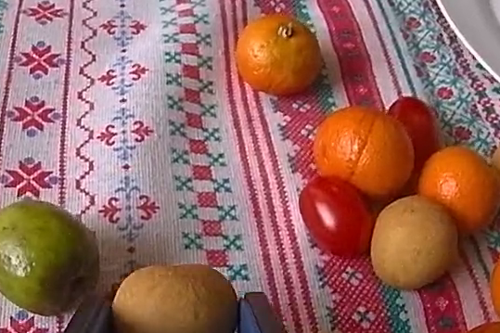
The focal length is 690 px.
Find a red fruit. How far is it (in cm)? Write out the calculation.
Location: (336, 214)
Endpoints: (317, 177), (356, 256)
Span in the image = sqrt((356 - 317)^2 + (256 - 177)^2) = 88 px
Real span: about 2.7 cm
Distance from the camera = focal length * real span / span in the image = 690 * 2.7 / 88 = 21.2 cm
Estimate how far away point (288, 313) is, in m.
0.196
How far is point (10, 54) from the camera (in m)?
0.256
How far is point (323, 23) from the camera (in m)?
0.288
